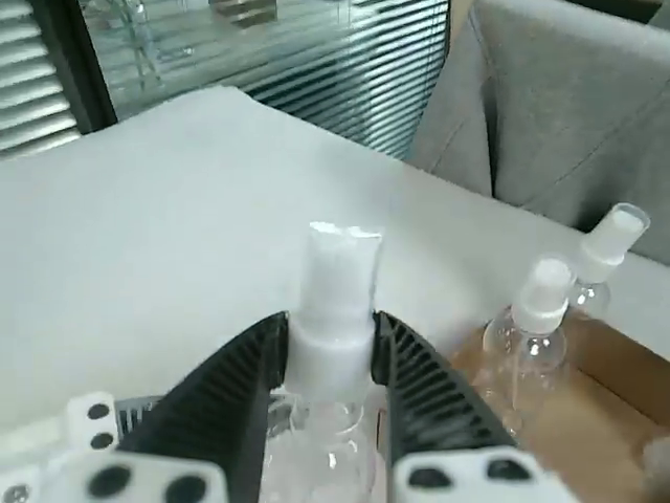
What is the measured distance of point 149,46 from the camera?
73.5cm

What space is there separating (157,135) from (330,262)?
0.541 metres

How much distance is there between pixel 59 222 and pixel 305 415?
41.8cm

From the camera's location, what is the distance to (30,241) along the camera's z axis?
43.7cm

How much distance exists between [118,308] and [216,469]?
1.118 ft

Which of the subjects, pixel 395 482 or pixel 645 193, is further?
pixel 645 193

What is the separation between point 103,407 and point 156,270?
0.929ft

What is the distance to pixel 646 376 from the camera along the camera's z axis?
305mm

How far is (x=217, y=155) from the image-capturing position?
557mm

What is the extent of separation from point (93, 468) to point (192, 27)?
827 mm

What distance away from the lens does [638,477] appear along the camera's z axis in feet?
0.949

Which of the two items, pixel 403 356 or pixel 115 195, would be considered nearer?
pixel 403 356

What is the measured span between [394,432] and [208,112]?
620 millimetres

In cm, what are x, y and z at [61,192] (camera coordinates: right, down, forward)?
(-29.6, -6.2, 49.4)

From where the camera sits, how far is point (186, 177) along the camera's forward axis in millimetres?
525

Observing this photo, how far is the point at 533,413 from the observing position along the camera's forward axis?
12.40 inches

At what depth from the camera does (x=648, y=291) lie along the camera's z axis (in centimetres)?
40.9

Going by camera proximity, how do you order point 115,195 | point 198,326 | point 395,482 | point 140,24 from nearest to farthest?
point 395,482 < point 198,326 < point 115,195 < point 140,24

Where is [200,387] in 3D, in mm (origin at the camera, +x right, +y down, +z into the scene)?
(-30, 28, 98)

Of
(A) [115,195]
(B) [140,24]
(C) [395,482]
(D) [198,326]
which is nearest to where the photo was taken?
(C) [395,482]

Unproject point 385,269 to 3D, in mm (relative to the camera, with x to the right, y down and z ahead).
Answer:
(36, 16, 416)

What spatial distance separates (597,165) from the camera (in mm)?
407

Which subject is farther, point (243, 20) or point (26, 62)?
point (243, 20)
